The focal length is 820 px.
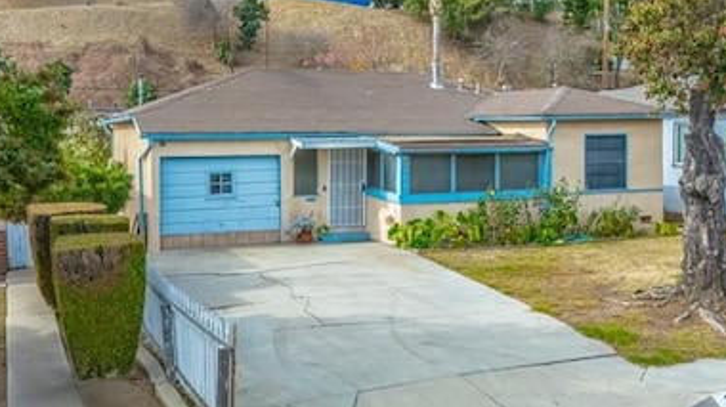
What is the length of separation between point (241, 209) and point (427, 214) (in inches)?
157

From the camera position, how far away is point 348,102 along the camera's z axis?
20.4 m

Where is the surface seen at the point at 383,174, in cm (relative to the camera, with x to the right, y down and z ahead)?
(45, -64, 1824)

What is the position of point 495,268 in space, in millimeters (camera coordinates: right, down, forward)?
(2368, 1151, 14634)

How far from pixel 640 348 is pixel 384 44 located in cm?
4365

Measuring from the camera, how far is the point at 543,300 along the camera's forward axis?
11824 mm

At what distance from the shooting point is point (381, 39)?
51859 millimetres

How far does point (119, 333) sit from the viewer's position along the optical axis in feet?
27.8

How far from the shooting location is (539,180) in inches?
734

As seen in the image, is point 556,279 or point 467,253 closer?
point 556,279

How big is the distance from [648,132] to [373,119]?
6.57 meters

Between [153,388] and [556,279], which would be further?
[556,279]

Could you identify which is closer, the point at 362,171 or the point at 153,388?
the point at 153,388

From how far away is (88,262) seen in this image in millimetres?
8235

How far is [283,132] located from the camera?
705 inches

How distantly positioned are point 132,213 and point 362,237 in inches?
195

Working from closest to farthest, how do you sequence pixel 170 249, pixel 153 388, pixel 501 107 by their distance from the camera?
1. pixel 153 388
2. pixel 170 249
3. pixel 501 107

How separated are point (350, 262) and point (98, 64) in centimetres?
3202

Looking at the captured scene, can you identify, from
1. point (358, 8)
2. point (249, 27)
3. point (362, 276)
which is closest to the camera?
point (362, 276)

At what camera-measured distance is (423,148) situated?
681 inches

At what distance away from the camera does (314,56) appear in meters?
49.0

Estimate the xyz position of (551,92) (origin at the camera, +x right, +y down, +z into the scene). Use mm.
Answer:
(4626, -2721, 19907)

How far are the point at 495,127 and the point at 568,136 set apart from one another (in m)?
2.09
